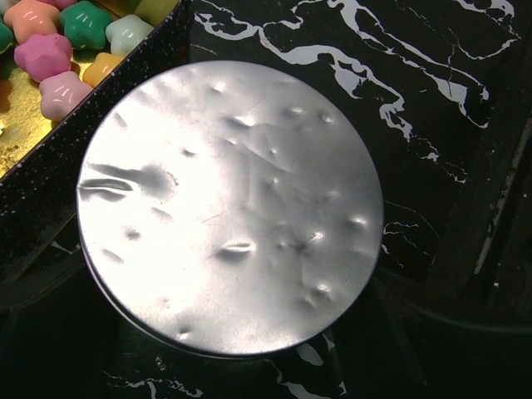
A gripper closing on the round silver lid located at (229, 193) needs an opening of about 7.9 centimetres.
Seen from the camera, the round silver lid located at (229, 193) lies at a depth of 9.3 centimetres.
